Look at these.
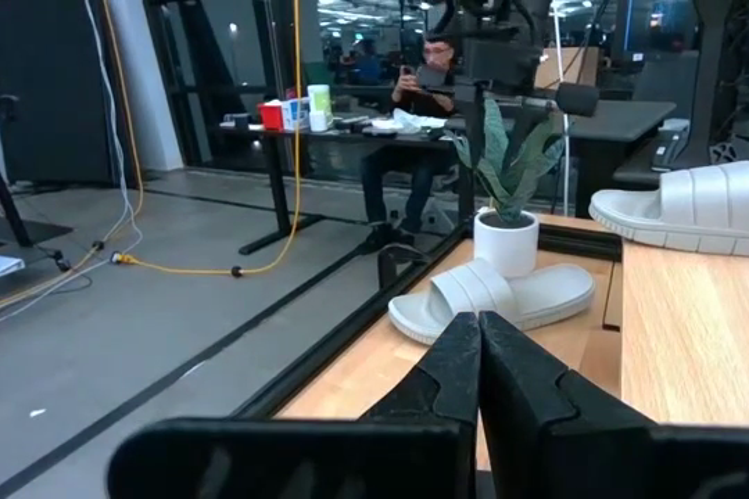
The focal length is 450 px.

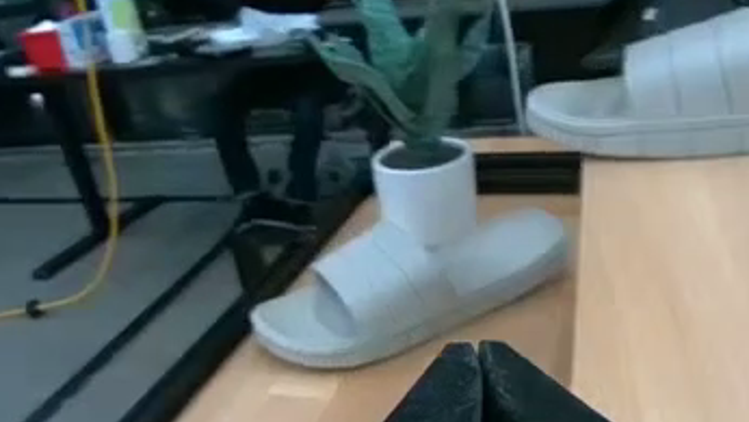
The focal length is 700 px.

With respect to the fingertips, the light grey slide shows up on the right side of the frame.
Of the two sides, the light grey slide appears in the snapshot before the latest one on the right.
